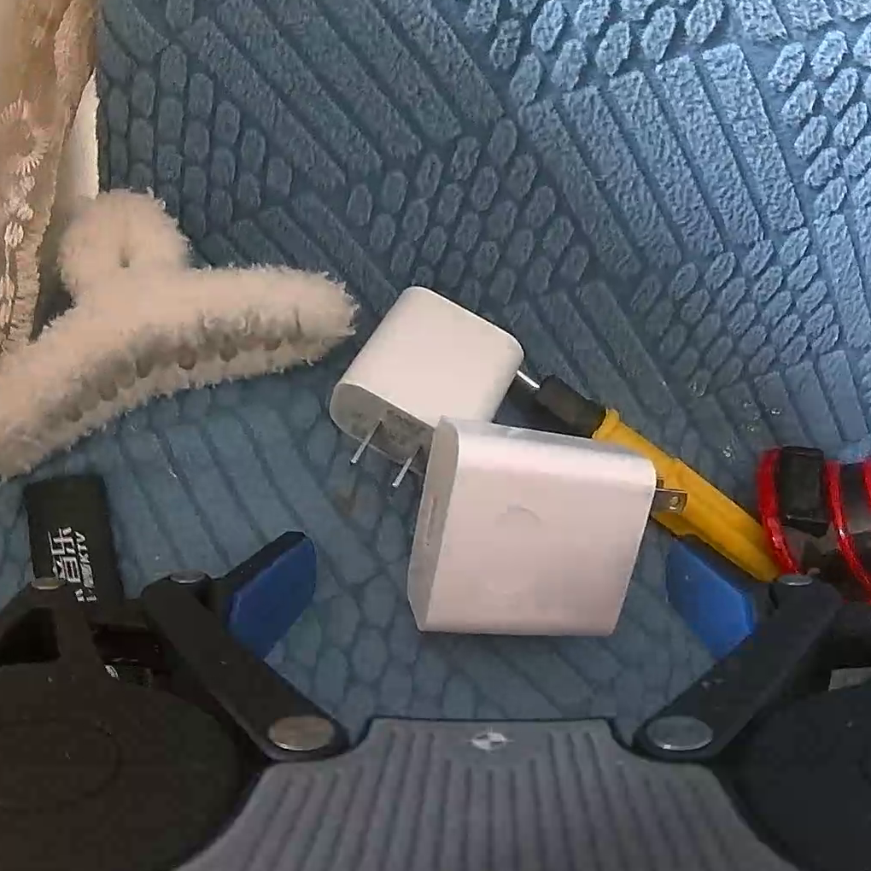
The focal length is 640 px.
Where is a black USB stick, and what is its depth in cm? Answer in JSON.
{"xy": [72, 537], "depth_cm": 13.2}
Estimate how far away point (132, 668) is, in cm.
7.8
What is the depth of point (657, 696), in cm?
15.8
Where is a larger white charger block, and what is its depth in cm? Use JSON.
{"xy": [524, 533], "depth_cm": 12.7}
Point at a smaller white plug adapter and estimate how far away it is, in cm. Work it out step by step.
Pixel: (426, 366)
Opposite edges: (379, 450), (475, 315)
Span in pixels = √((475 − 379)² + (450 − 315)²) = 166 px
Physical span ≈ 4.8 cm
Depth = focal length × physical span / span in pixels = 640 × 4.8 / 166 = 18.5 cm
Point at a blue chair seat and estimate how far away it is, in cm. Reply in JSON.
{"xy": [289, 507], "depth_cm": 15.5}
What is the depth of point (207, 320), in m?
0.15
